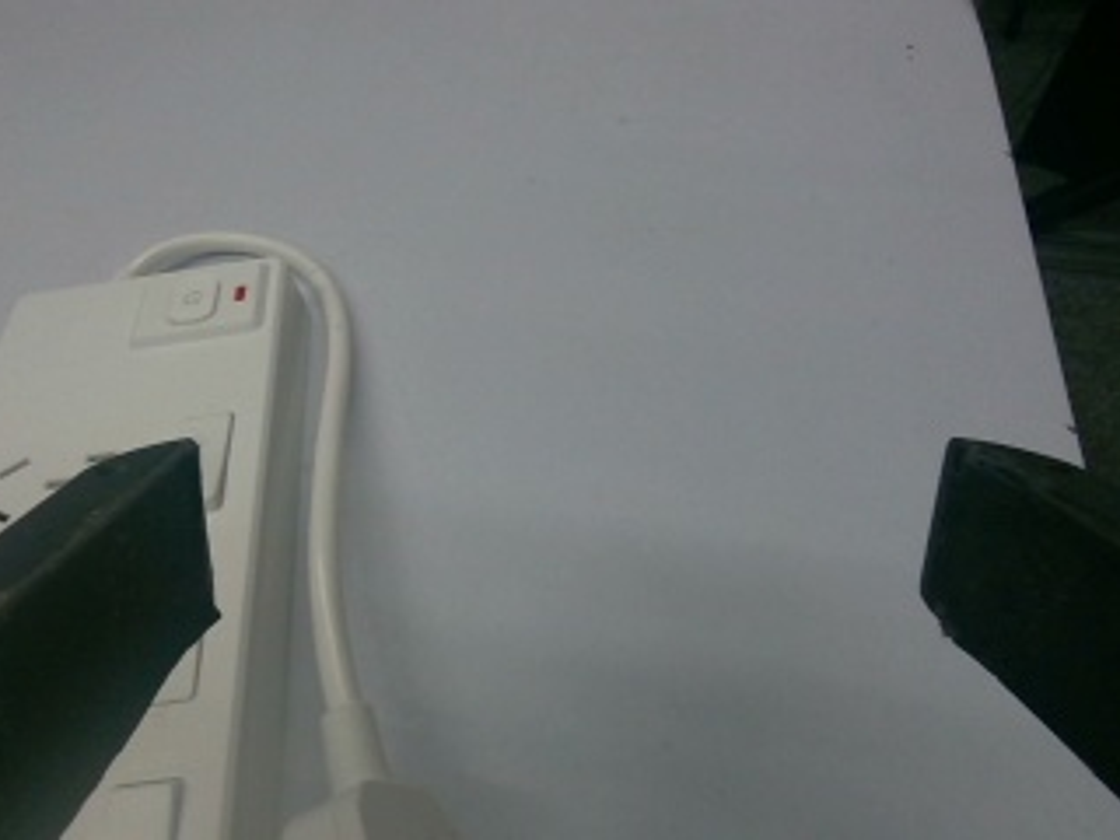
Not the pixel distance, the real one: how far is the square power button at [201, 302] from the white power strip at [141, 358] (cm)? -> 2.3 centimeters.
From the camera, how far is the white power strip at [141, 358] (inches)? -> 8.4 inches.
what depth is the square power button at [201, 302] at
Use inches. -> 8.7 inches.
